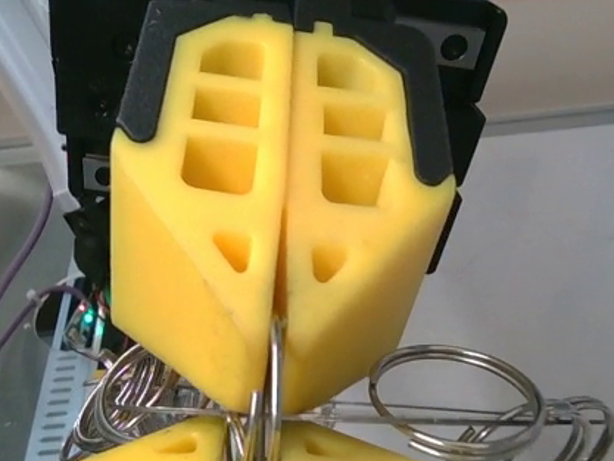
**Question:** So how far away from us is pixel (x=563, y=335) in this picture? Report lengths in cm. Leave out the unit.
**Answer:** 50.5

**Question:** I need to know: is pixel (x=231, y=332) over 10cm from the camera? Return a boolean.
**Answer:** False

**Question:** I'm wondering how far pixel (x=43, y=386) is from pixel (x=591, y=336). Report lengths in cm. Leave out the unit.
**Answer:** 46.1

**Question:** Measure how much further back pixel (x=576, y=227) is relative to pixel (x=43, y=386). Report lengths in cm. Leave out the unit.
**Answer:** 12.8

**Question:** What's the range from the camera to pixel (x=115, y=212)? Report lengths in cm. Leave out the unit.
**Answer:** 8.0

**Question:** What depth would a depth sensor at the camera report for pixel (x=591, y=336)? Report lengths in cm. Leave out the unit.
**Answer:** 50.3

